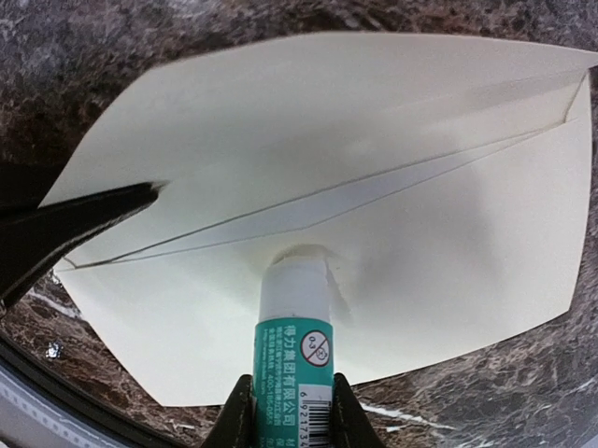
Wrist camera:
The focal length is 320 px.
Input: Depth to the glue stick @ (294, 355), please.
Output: 7.7cm
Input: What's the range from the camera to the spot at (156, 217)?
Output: 10.0cm
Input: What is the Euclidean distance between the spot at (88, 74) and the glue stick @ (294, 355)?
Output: 10.5cm
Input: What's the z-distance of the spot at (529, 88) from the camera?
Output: 7.6cm
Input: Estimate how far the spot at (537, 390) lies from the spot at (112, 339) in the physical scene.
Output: 24.9cm
